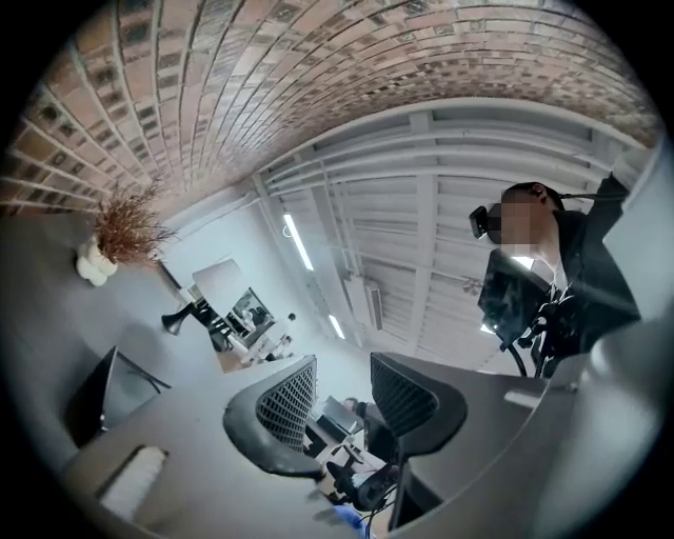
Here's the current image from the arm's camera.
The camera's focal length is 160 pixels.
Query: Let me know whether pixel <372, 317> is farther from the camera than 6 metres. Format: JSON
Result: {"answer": false}
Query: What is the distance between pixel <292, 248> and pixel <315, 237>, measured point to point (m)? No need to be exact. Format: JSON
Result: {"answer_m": 0.8}
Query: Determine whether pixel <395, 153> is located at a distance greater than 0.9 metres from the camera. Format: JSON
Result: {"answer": true}
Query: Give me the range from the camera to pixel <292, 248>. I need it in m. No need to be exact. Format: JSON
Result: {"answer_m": 3.6}
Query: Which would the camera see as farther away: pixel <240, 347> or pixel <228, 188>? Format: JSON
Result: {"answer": "pixel <240, 347>"}
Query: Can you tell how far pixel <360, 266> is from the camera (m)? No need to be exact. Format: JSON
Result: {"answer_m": 2.9}
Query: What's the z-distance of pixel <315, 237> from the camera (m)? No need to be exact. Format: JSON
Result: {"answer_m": 3.2}
